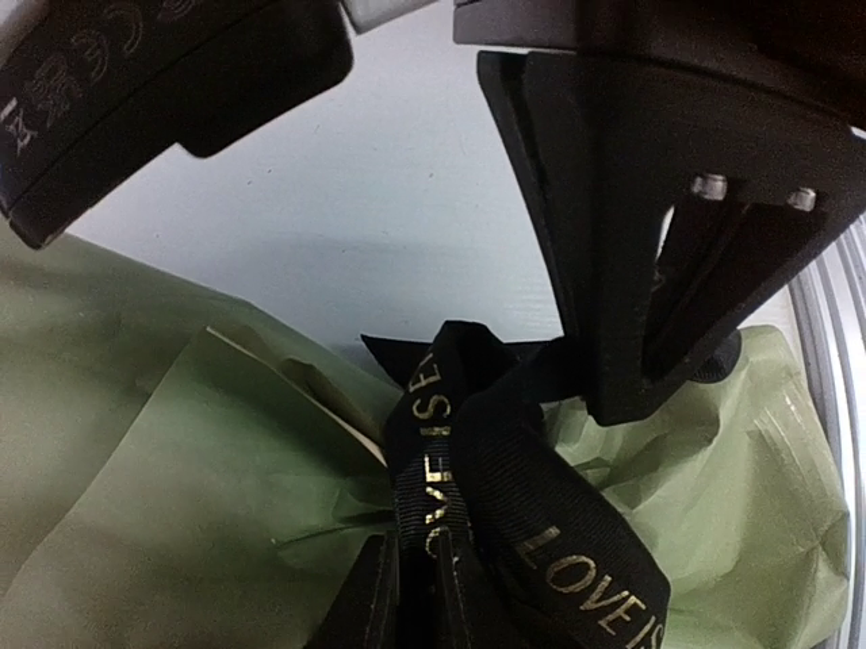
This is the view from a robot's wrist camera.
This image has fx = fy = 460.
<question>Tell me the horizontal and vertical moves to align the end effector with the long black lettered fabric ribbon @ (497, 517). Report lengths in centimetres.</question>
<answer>1.3cm to the right; 2.3cm up</answer>
